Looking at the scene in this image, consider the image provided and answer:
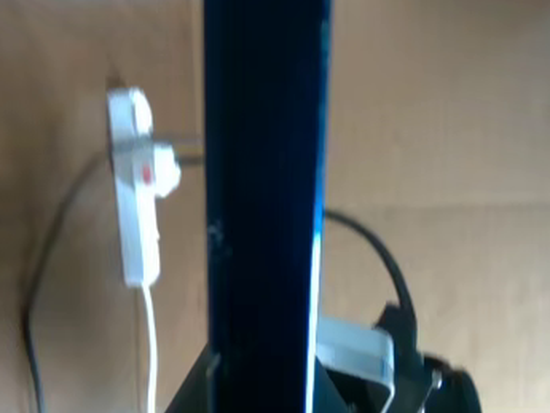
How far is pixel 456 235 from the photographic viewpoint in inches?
36.47

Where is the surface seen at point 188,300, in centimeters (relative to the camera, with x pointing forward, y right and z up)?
(84.8, -14.0, -15.2)

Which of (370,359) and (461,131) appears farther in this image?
(461,131)

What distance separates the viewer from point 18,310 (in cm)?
35.3

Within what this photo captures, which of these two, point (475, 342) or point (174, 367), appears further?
point (475, 342)

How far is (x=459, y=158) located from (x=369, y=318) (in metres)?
0.330

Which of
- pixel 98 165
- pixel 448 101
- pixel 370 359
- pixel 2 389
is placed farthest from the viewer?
pixel 448 101

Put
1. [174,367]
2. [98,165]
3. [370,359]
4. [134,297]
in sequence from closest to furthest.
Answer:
[370,359], [98,165], [134,297], [174,367]

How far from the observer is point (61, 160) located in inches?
16.60

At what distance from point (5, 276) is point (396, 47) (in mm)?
732

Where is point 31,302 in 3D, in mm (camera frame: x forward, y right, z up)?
(370, -175, -69)

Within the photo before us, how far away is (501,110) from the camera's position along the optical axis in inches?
34.50

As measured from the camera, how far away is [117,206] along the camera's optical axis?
53.9 centimetres

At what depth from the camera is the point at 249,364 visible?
6.0cm

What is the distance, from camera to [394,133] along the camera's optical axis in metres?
0.904

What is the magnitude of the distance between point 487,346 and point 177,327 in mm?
565

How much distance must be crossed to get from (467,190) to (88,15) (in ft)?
2.252

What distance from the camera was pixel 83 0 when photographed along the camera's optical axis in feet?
1.550

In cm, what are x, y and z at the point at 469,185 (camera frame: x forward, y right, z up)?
(90.7, 33.8, 3.7)

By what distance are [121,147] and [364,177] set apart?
20.07 inches

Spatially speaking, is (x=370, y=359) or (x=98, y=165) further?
(x=98, y=165)

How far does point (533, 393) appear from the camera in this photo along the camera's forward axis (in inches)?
37.96

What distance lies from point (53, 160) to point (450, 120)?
2.250ft
